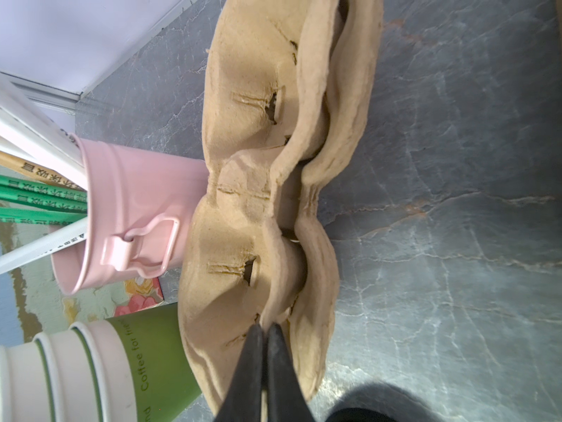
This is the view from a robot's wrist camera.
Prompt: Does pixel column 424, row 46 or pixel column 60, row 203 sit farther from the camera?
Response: Pixel column 60, row 203.

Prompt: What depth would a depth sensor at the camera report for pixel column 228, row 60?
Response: About 0.134 m.

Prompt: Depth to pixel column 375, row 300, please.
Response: About 0.151 m.

